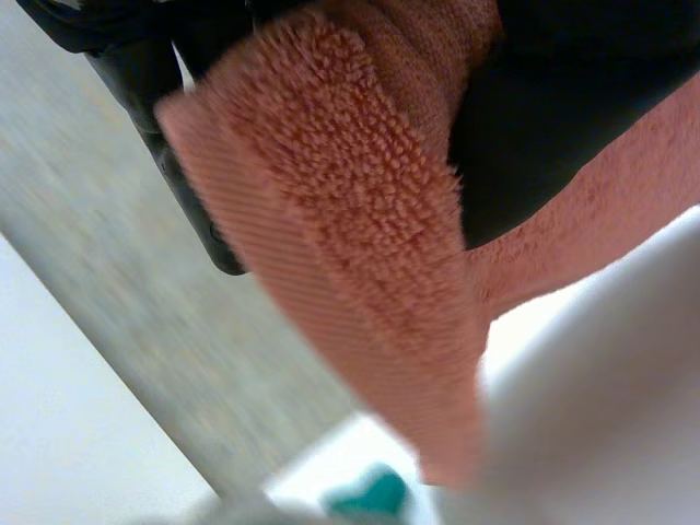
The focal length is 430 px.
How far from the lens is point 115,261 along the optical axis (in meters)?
0.618

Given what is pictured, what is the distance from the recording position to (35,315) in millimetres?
598

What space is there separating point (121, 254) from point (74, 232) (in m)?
0.071

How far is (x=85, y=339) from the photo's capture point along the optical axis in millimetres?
631

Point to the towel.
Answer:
(361, 241)

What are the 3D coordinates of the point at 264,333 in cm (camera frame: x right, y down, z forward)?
(-12.9, 9.9, 63.7)

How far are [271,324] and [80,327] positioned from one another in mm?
281

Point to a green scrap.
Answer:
(372, 492)

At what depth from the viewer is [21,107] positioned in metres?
0.588

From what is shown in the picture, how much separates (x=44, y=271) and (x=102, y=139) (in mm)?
209

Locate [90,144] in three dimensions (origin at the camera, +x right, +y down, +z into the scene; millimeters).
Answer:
(-367, -171, 599)

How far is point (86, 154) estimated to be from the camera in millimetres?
600

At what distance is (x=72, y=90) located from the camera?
594mm

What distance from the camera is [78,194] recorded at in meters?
0.602

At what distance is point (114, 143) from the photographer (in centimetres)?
60.2

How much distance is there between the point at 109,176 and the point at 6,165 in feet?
0.458
